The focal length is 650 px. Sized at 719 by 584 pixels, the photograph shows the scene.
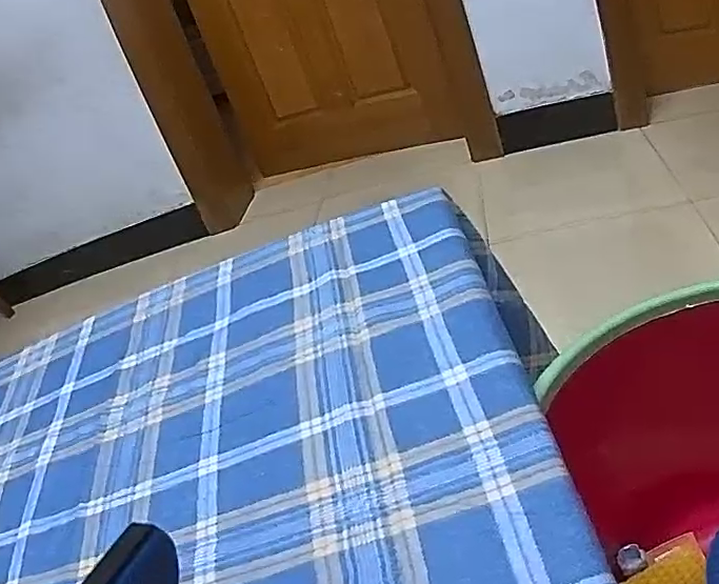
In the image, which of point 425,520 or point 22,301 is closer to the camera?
point 425,520

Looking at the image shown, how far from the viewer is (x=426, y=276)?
1.444ft

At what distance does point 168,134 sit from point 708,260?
1.56 m

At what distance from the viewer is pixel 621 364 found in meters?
0.39

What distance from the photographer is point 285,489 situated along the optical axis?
1.065 feet

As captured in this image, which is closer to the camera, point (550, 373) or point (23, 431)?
point (550, 373)

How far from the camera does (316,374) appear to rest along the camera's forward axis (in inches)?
15.44

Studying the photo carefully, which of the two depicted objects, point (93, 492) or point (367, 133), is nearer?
point (93, 492)

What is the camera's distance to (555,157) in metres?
1.74

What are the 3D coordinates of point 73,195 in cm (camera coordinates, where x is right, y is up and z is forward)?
(-100.0, 34.6, 208.4)

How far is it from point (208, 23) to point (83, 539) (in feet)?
6.61

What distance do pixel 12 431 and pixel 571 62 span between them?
5.454 ft

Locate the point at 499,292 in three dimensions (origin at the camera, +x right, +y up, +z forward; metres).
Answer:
(0.133, 0.001, 0.606)

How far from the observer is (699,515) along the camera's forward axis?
1.438ft

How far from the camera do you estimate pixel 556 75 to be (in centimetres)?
170.0

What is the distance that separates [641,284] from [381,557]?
42.58 inches

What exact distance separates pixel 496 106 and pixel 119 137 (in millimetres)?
1173

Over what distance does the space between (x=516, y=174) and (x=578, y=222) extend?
1.129 ft

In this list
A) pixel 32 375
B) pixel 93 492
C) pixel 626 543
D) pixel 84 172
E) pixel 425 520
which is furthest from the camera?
pixel 84 172

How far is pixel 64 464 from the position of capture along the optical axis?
41.6cm

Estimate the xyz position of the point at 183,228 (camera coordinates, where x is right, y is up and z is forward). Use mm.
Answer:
(-595, 217, 2128)

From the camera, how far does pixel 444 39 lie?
1.68 meters

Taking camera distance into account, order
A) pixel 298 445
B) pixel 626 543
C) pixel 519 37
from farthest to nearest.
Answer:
pixel 519 37
pixel 626 543
pixel 298 445
